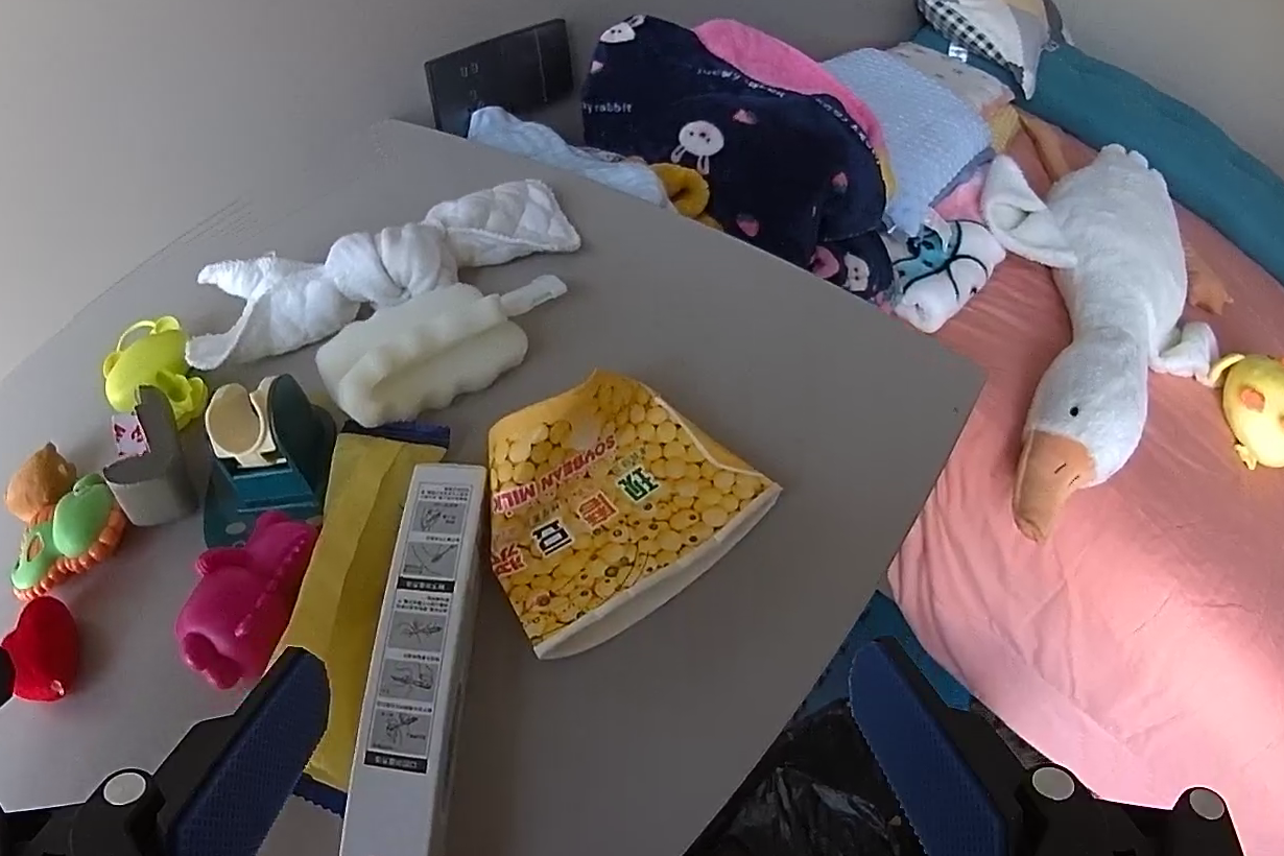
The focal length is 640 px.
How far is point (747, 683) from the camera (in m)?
0.198
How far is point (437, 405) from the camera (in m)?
0.262
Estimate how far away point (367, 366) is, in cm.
23.7
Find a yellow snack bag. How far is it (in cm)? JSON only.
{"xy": [613, 500], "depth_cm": 22.5}
